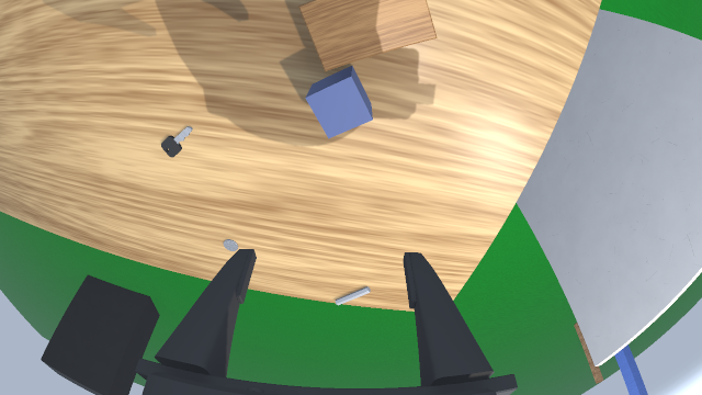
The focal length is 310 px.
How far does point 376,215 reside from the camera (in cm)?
32.0

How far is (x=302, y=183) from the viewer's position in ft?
0.98

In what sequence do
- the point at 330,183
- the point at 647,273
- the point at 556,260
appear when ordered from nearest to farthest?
the point at 330,183 → the point at 647,273 → the point at 556,260

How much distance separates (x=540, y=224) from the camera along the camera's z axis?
2.114 feet

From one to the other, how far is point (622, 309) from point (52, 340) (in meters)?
2.42

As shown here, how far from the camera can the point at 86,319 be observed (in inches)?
50.33

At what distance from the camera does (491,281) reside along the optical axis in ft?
4.43

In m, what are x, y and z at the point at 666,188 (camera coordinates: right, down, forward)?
(0.494, -0.015, 0.307)

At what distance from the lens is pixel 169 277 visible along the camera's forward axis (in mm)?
1417

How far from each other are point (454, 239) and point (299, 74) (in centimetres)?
24.1

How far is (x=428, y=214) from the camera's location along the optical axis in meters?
0.32

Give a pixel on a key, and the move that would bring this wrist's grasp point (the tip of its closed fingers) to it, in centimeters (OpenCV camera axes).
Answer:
[174, 143], offset (-16.3, -7.9, 13.4)

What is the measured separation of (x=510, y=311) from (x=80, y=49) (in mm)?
1939

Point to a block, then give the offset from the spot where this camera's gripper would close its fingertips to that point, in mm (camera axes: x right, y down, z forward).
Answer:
(340,102), offset (3, -93, 77)

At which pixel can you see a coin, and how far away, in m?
[230,245], 0.352 m

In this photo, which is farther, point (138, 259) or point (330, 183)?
point (138, 259)

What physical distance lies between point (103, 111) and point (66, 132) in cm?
8.5

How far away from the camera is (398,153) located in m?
0.28

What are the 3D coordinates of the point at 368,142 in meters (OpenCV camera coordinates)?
(0.015, -0.049, 0.270)

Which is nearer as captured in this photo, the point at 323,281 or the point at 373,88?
the point at 373,88
